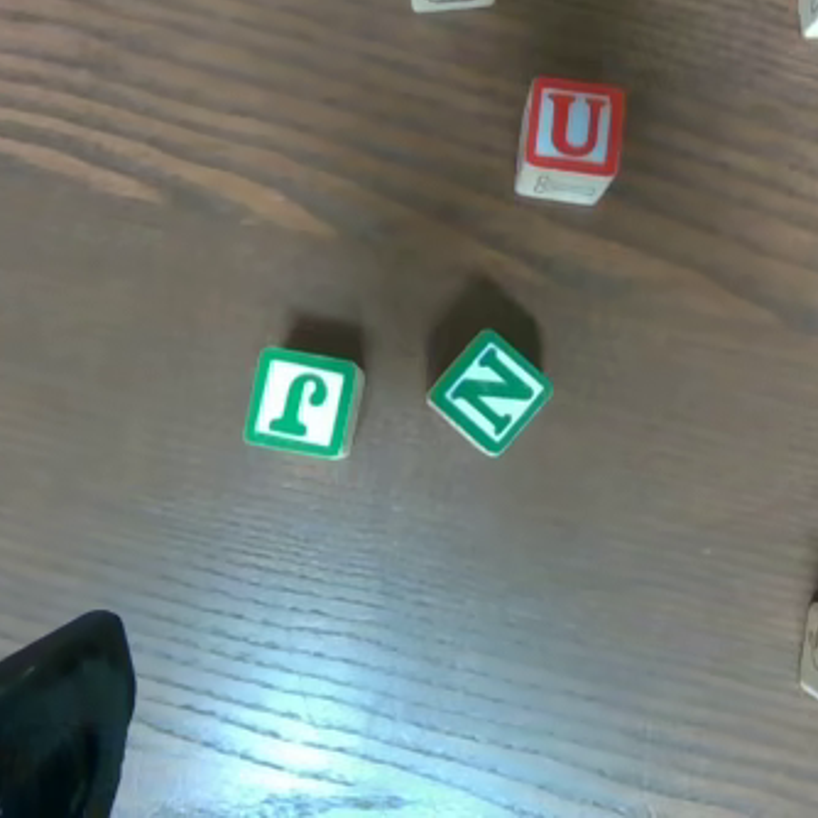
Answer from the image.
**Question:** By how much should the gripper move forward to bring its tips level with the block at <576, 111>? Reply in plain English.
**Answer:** Roughly 196 mm.

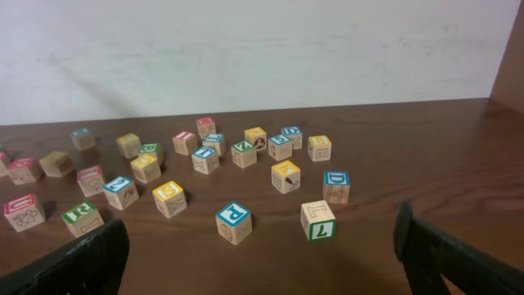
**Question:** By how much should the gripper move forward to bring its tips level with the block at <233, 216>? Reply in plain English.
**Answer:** Roughly 164 mm.

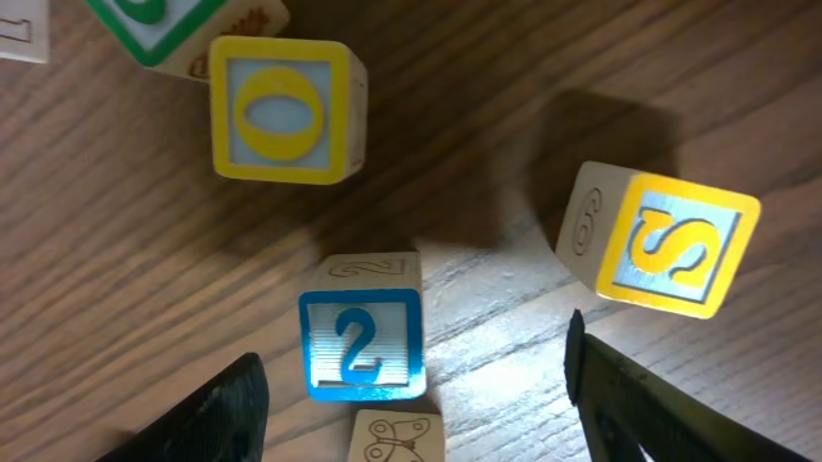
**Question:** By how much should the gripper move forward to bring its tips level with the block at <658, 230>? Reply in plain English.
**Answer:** Roughly 13 mm.

